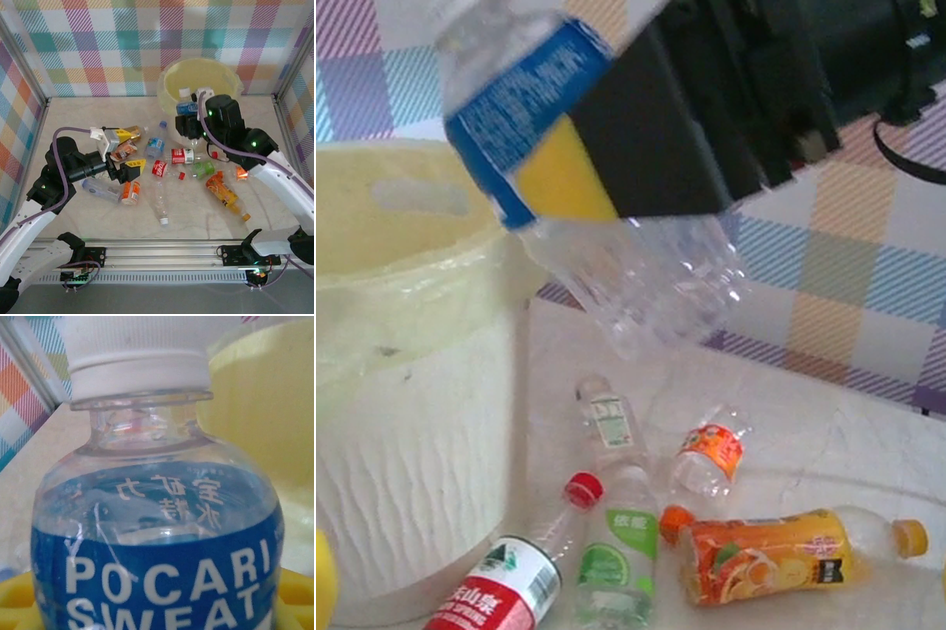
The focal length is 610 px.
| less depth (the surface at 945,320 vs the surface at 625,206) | the surface at 625,206 |
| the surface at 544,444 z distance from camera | 64.1 centimetres |
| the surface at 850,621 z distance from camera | 47.6 centimetres |
